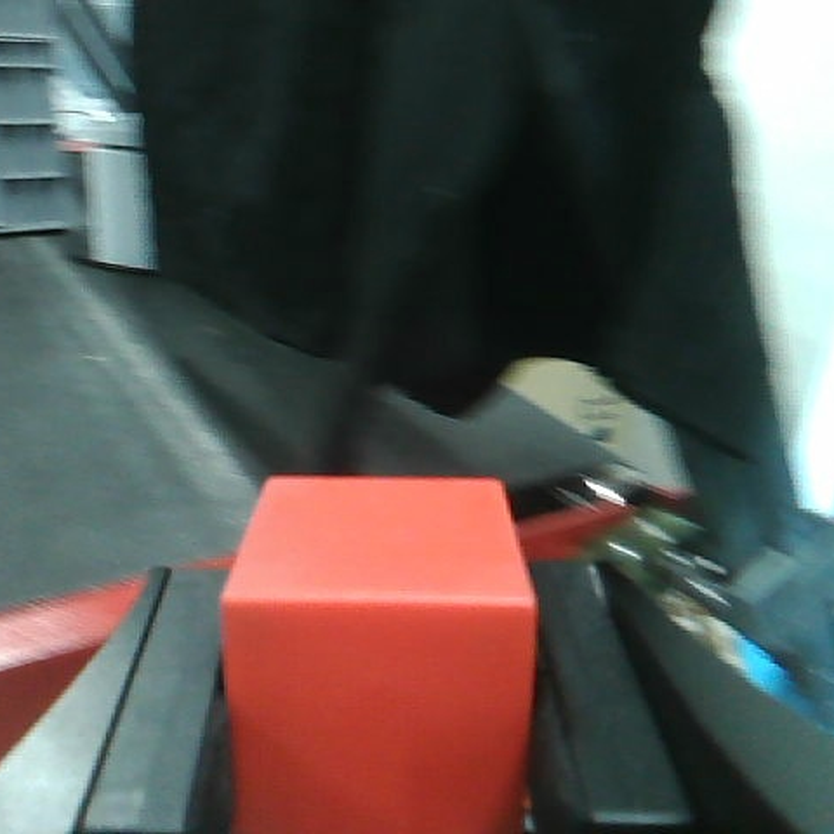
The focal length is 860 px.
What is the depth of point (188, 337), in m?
0.891
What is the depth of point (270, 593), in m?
0.084
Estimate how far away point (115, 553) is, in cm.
54.7
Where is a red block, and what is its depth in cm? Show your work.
Pixel: (379, 603)
Opposite edges: (225, 655), (534, 655)
Size in the image = 534 - 225 = 309 px
Actual size: about 3.1 cm
Distance = focal length * actual size / size in the image = 860 * 3.1 / 309 = 8.6 cm
